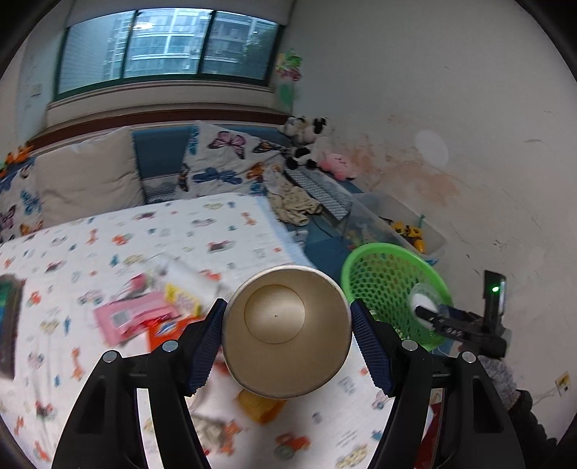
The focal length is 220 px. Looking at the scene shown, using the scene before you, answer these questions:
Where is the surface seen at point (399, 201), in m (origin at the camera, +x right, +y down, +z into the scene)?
(0.573, -0.227, 1.023)

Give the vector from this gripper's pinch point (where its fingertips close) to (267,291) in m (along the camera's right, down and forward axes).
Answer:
(-0.011, -0.009, -0.008)

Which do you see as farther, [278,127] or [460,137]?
[278,127]

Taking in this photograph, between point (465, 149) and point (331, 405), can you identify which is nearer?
point (331, 405)

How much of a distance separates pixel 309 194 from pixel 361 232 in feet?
1.341

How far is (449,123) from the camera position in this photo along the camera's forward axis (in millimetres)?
684

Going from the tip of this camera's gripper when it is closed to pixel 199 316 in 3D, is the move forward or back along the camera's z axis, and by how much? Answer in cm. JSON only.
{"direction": "forward", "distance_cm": 14.5}

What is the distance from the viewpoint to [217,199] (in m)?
0.555

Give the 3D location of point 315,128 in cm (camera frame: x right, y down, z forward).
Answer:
(16.6, -70.0, 119.3)

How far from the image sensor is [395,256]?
48.9 cm

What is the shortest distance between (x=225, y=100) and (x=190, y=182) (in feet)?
3.405

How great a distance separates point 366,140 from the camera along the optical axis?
110.0 centimetres

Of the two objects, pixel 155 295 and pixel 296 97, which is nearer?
pixel 155 295

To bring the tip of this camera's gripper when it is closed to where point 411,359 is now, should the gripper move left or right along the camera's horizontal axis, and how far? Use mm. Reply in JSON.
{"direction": "right", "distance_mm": 42}

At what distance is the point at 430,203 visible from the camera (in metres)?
0.881

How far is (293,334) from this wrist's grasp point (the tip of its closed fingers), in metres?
0.019

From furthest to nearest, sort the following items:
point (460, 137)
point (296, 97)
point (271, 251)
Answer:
point (296, 97) → point (460, 137) → point (271, 251)

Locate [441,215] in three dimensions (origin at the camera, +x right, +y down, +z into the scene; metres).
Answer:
(0.710, -0.141, 0.841)

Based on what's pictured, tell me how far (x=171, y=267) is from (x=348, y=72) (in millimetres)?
1448

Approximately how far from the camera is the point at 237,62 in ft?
4.733

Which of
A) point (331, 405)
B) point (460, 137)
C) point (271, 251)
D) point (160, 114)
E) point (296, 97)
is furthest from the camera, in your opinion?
point (296, 97)

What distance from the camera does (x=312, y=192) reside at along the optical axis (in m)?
1.202

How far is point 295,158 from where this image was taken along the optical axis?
4.218 feet

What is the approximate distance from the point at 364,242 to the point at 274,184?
21.88 inches

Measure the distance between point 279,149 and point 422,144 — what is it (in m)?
0.817

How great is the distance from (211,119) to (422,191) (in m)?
1.334

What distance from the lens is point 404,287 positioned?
509mm
